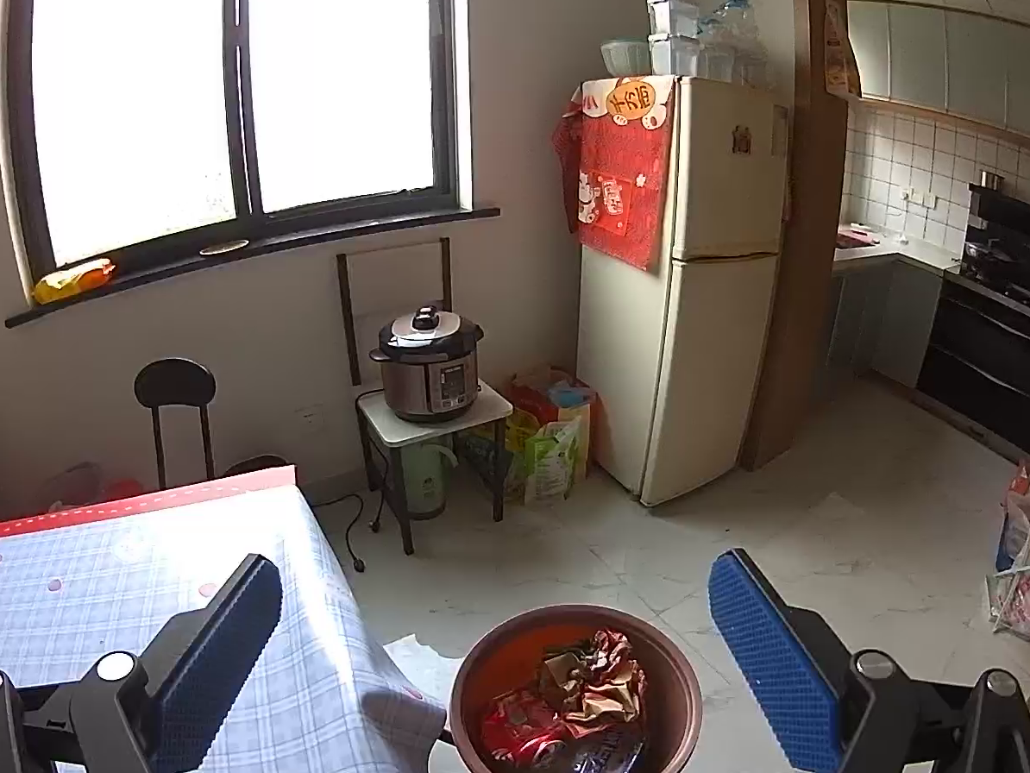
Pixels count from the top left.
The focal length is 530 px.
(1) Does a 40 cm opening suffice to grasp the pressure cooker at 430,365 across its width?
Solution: Yes
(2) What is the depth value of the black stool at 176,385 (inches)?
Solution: I'd estimate 43.1 in.
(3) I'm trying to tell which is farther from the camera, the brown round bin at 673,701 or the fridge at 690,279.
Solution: It's the fridge.
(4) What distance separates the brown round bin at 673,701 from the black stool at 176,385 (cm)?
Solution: Roughly 117.4 cm.
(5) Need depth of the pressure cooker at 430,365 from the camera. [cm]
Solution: 134.7 cm from the camera.
